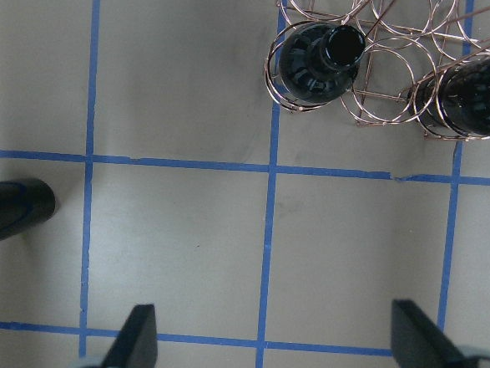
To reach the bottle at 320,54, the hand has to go right.
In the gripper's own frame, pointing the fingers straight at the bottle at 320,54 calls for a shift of 4 cm to the right and 12 cm up.
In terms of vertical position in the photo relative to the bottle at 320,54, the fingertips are further down.
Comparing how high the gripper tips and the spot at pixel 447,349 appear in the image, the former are higher.
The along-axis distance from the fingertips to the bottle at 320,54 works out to 12 cm.
